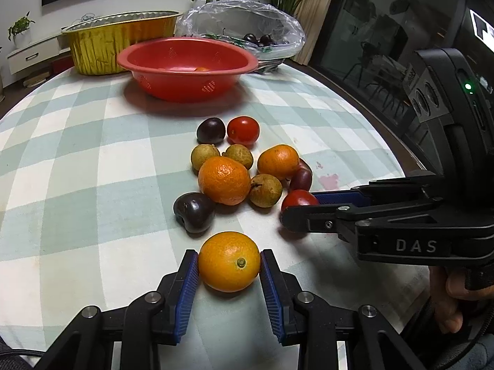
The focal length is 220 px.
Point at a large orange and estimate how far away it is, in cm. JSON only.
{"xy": [230, 257], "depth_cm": 10.8}
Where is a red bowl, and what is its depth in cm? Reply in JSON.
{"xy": [156, 71], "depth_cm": 18.6}
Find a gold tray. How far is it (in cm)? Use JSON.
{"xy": [95, 41], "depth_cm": 22.2}
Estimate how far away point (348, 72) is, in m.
2.05
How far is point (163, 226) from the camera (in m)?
0.15
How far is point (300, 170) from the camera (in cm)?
18.0
